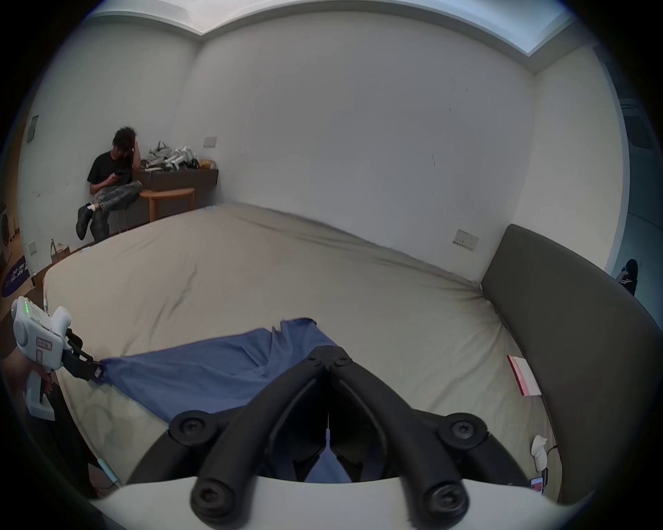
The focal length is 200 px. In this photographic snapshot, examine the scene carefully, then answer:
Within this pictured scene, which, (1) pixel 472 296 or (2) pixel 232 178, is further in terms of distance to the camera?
(2) pixel 232 178

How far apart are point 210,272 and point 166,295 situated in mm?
184

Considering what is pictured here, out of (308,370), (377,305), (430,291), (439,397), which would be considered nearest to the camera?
(308,370)

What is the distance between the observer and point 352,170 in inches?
45.58

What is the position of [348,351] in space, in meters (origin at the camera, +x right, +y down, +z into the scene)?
(0.044, 0.219, 0.465)

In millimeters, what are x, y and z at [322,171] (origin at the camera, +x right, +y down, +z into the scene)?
(-60, -623, 1209)

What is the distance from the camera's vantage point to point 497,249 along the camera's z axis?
102.9 centimetres

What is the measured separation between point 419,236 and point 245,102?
5.580ft

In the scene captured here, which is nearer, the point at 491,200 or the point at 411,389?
the point at 411,389

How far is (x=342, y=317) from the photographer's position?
0.578m

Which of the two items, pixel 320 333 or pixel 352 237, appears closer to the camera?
pixel 320 333

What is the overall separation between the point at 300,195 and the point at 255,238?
0.562 meters

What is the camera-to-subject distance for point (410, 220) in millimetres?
1176

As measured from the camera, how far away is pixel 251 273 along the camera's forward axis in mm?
653

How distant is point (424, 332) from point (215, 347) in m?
0.619

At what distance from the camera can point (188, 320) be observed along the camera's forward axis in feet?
1.302

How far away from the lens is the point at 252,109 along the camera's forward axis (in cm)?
113.5

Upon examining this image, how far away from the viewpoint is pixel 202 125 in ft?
4.176

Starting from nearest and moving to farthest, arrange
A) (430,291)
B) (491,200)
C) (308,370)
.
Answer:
(308,370), (430,291), (491,200)

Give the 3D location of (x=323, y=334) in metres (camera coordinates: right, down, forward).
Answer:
(-0.023, 0.180, 0.489)

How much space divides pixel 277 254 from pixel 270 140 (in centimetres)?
97.1

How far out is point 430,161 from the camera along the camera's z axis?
0.999 metres

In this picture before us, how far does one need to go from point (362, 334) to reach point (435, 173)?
1064 mm
